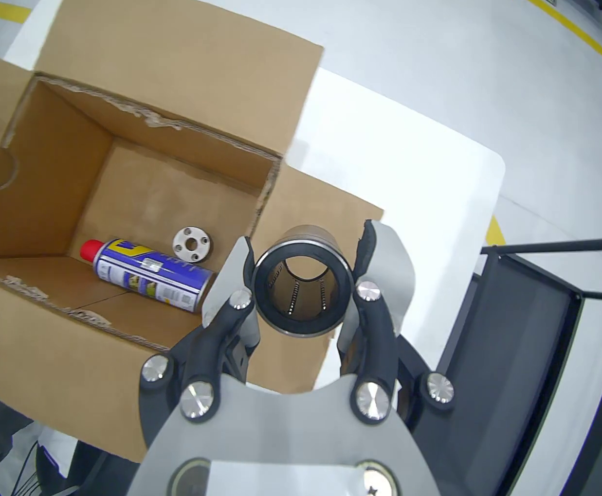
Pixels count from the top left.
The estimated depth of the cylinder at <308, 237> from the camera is 0.104 metres.
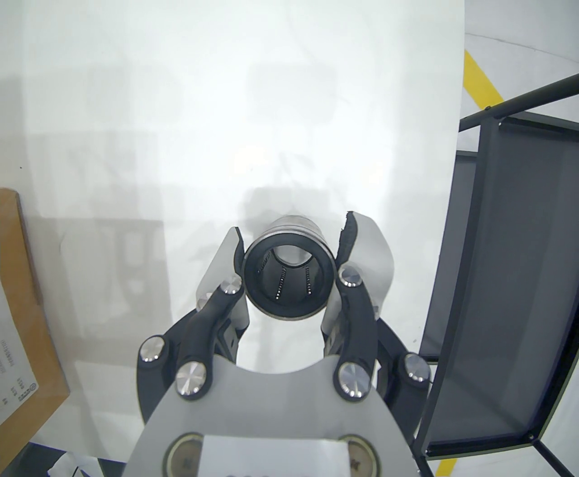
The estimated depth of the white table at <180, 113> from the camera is 0.166 metres.
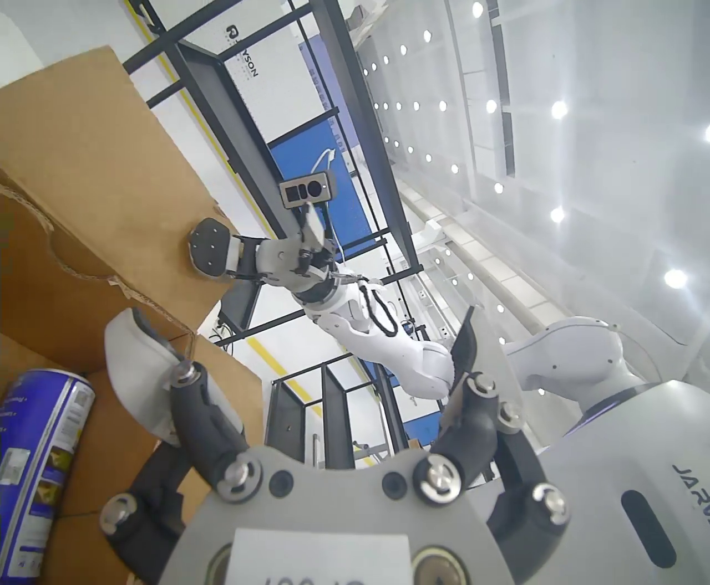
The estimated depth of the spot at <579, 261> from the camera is 4.207 metres.
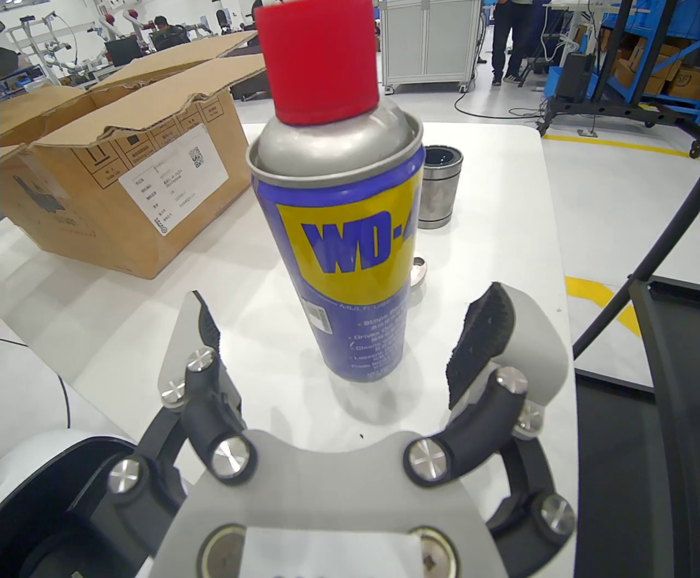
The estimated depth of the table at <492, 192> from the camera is 0.310 metres.
